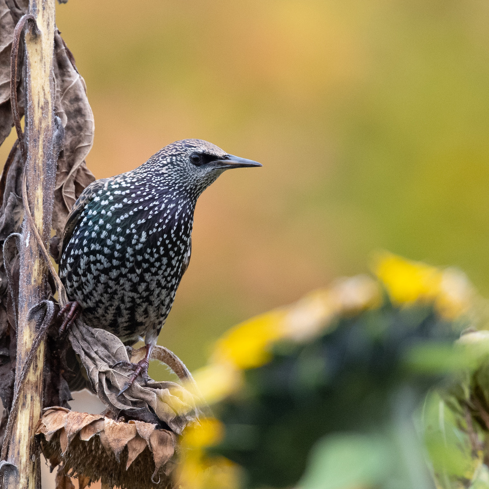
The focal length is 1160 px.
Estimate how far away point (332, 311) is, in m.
0.494
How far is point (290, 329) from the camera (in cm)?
49.6
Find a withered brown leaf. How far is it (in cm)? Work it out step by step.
Position in the image: (117, 375)
Edges: (69, 335), (184, 425)
Apparent size = √((184 - 69)² + (425 - 335)²) = 146 px
Actual size ≈ 8.6 cm
Depth = focal length × actual size / apparent size = 1160 × 8.6 / 146 = 68.3 cm
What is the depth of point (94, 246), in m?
0.840
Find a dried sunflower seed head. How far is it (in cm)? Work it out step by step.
Position in the image: (108, 454)
Edges: (38, 436), (173, 469)
Apparent size = √((173 - 38)² + (469 - 436)²) = 139 px
Actual size ≈ 7.6 cm
Depth = focal length × actual size / apparent size = 1160 × 7.6 / 139 = 63.4 cm
